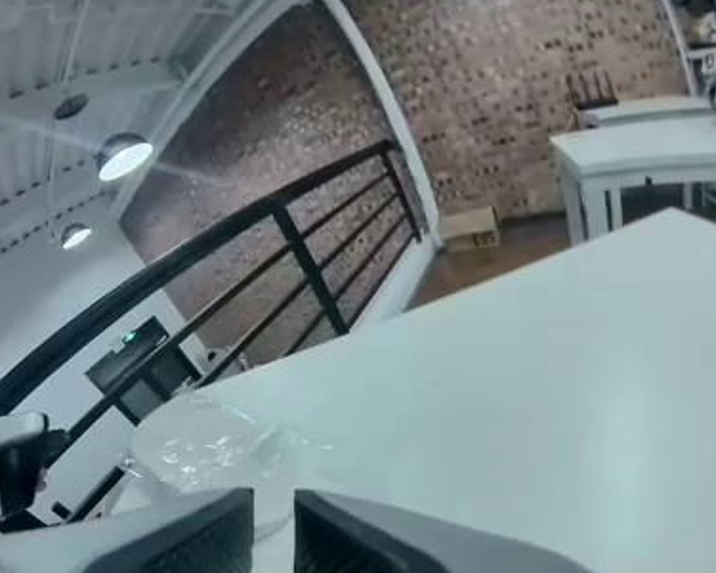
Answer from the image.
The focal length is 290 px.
the spot at (x=191, y=191) depth (from camera): 3.47 meters
the spot at (x=222, y=260) / the spot at (x=174, y=146) distance: 1.72 meters
camera range to the spot at (x=174, y=146): 3.13 meters
the spot at (x=539, y=287) / the spot at (x=191, y=191) distance: 4.17 meters
